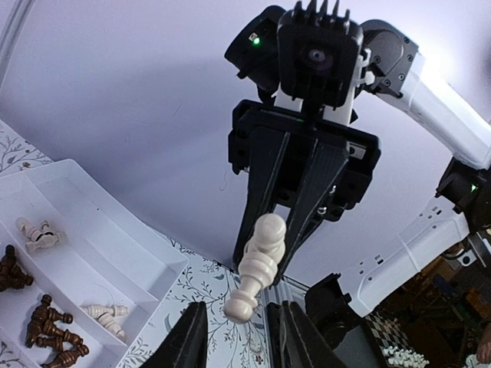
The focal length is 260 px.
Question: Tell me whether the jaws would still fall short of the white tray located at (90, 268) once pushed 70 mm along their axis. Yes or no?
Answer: yes

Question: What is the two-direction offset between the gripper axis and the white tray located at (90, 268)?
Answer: left 195 mm / down 136 mm

